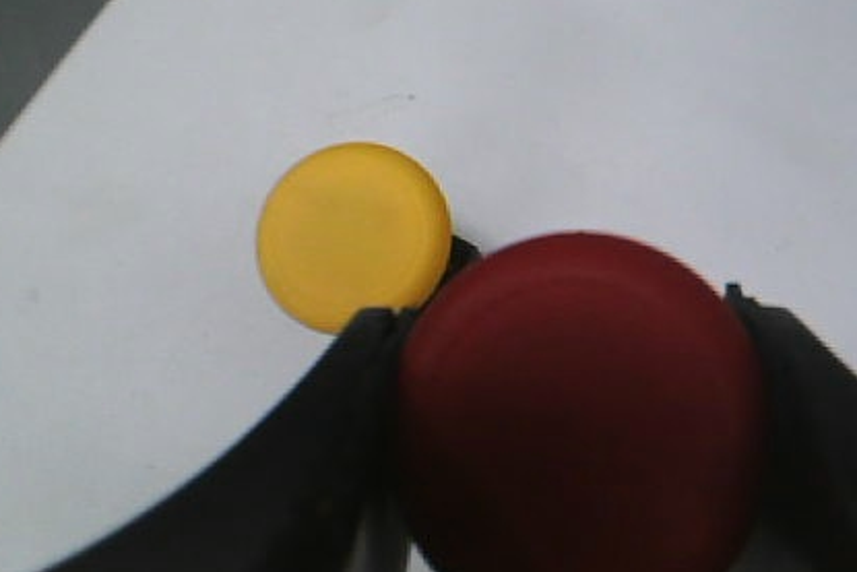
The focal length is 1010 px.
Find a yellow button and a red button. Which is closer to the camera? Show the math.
Yellow button: pixel (354, 234), depth ≈ 19.3 cm
Red button: pixel (585, 405), depth ≈ 10.0 cm
Depths: 10.0 < 19.3
Answer: red button
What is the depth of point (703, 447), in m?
0.100
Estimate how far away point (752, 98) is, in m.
0.278
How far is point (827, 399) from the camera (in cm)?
9.7
